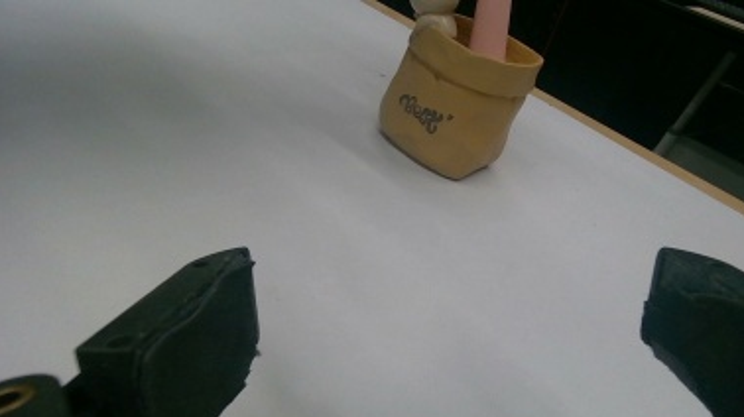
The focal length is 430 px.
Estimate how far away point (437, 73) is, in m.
0.236
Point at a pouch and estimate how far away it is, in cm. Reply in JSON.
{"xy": [453, 97], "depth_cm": 23.8}
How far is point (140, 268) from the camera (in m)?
0.160
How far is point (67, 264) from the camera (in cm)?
15.3
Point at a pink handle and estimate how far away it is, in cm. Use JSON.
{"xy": [493, 42], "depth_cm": 25.6}
